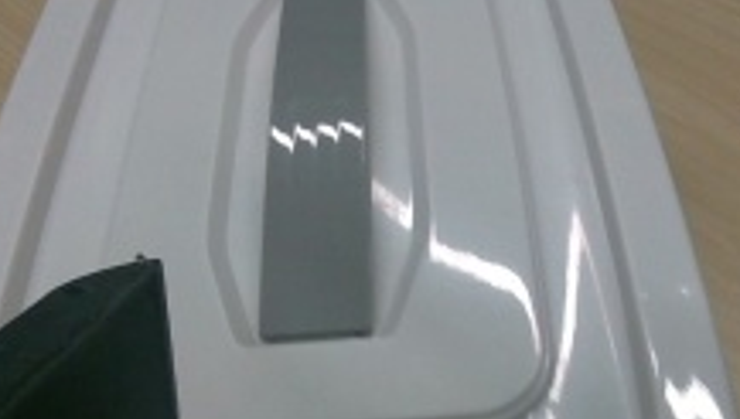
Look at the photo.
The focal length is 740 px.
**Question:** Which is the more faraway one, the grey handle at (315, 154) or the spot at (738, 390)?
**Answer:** spot at (738, 390)

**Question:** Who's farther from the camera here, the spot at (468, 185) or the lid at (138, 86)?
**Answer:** lid at (138, 86)

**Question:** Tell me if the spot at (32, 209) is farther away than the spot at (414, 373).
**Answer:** yes

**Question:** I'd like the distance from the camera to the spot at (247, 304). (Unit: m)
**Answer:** 0.177

